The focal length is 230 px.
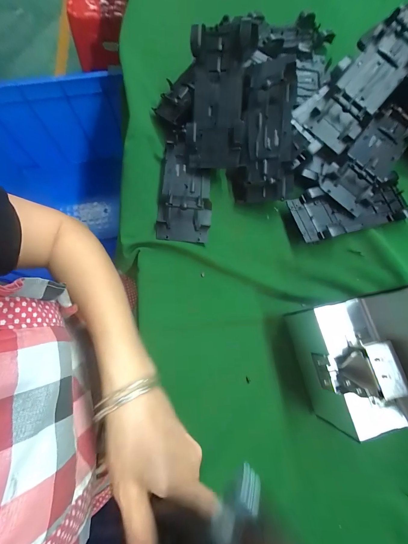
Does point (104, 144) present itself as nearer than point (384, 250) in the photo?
No

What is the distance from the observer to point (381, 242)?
35.3 centimetres

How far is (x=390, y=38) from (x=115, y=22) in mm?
1002

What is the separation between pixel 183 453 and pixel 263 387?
144 millimetres

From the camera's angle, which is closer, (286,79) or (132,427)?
(132,427)

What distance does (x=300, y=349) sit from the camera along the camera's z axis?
0.291 meters

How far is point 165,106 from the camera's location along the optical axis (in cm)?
36.3

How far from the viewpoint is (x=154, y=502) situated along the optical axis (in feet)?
0.574

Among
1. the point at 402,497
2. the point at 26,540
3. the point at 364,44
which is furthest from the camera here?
the point at 364,44

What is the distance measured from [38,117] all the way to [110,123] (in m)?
0.211

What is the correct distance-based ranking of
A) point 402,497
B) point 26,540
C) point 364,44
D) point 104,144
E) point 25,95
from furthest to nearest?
point 104,144, point 25,95, point 364,44, point 402,497, point 26,540

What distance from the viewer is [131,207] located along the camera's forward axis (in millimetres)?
349

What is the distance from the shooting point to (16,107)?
68.9 cm

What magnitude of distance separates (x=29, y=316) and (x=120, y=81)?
739 mm

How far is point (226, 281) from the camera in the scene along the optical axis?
321mm

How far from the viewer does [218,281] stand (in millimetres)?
322

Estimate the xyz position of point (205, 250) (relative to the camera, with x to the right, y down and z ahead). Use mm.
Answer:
(2, -31, 331)

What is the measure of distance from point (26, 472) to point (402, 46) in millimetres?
629

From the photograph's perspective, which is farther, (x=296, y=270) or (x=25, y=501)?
(x=296, y=270)

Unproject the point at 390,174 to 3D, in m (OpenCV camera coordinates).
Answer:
(0.287, -0.151, 0.355)

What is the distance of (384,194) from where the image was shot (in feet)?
1.209

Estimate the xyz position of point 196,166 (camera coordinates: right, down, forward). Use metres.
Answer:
(-0.011, -0.154, 0.337)

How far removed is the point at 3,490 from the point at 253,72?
19.47 inches
